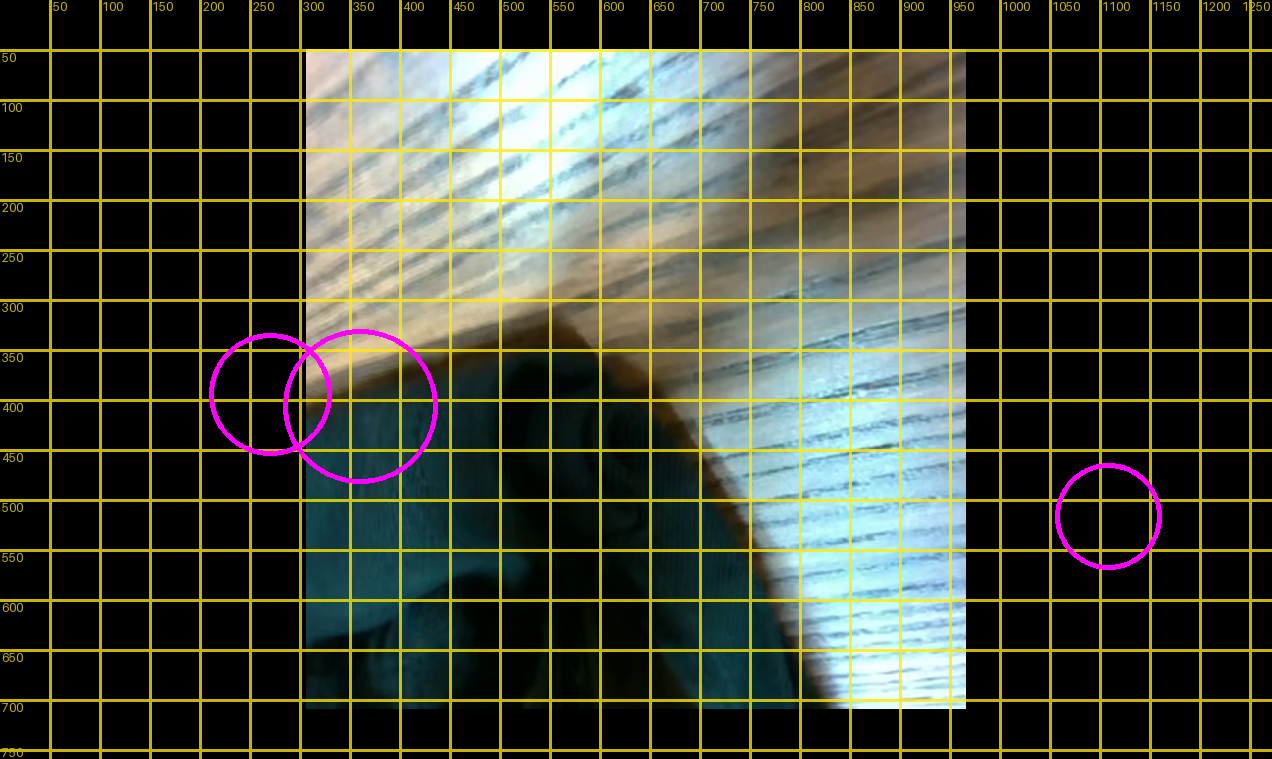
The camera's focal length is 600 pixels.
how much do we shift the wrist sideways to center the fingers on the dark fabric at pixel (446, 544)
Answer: Left 2.2 cm
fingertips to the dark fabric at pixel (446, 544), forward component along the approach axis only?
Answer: 1.2 cm
